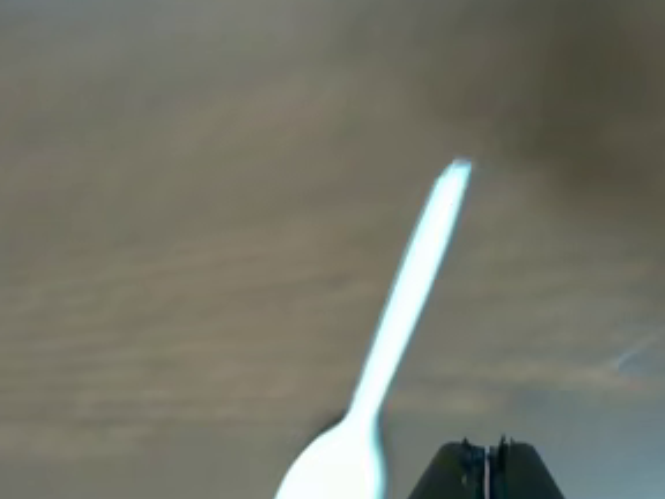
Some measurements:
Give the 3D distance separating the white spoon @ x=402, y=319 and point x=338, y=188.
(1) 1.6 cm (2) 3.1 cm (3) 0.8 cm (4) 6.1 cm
(4)
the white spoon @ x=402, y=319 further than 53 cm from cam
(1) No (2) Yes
(1)
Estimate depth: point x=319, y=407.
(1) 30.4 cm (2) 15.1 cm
(1)
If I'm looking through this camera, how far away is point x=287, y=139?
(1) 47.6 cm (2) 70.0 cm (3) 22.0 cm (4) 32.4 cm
(4)
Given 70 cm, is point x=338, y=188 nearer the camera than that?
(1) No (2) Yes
(2)
